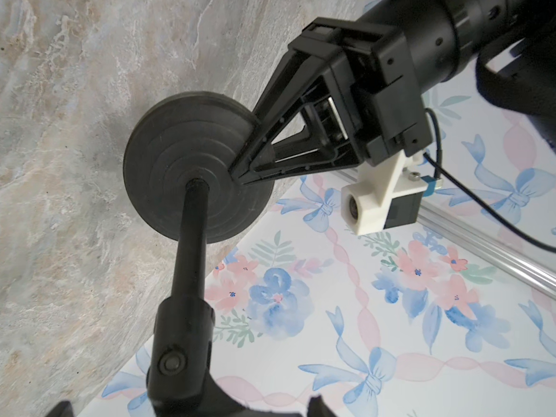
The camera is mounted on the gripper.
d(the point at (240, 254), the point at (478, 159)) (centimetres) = 52
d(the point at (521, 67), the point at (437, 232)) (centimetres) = 71
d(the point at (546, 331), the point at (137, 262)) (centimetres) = 81
